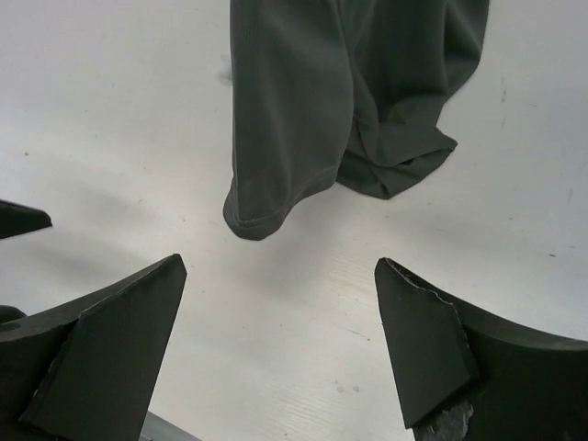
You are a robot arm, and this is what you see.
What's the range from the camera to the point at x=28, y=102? 0.525 m from the camera.
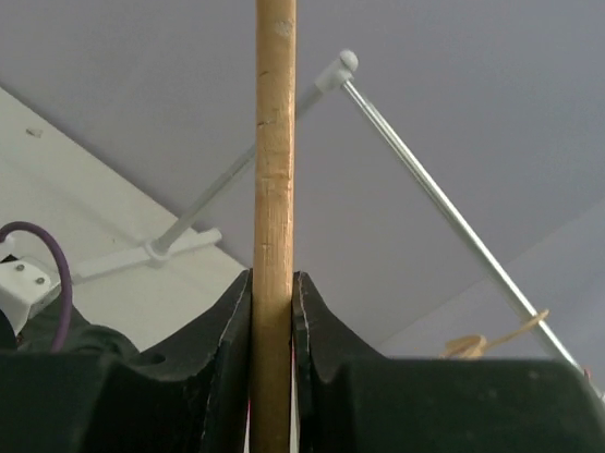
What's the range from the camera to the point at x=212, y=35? 0.757 m from the camera.
